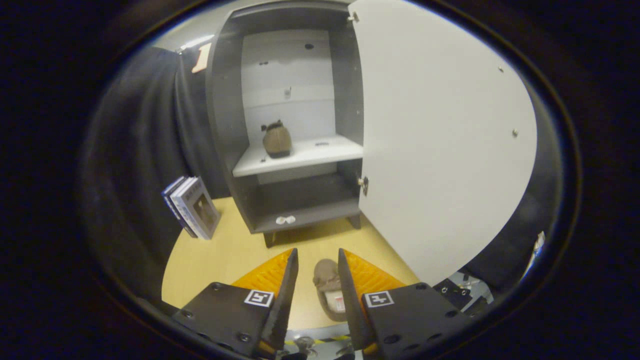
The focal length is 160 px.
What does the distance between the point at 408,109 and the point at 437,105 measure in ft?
0.21

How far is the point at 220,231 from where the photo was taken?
568 mm

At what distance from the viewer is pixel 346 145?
0.48 meters

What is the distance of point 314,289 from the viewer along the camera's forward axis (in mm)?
371

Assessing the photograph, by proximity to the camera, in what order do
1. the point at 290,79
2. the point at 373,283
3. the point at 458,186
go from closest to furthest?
the point at 373,283 → the point at 458,186 → the point at 290,79

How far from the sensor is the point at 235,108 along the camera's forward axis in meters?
0.39

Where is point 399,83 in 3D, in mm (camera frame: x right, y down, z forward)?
(135, -213, 215)

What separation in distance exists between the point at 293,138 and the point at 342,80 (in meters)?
0.31

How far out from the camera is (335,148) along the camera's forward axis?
0.46m

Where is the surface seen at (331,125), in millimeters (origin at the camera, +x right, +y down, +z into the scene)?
(28, -280, 618)

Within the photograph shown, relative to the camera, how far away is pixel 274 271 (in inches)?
3.91

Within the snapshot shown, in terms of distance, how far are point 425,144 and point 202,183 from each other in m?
0.70

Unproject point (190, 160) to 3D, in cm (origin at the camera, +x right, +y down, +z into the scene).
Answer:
(-68.7, -15.2, 62.7)

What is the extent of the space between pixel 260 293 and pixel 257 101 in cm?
63.5

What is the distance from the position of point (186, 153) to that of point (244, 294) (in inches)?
35.14

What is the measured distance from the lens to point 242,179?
43.4 centimetres

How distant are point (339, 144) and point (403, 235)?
0.35 meters

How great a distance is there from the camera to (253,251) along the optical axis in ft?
1.61

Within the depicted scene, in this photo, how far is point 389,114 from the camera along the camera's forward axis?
0.28 m

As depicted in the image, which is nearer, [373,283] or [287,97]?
[373,283]

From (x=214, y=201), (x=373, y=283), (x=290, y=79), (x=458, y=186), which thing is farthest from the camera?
(x=214, y=201)
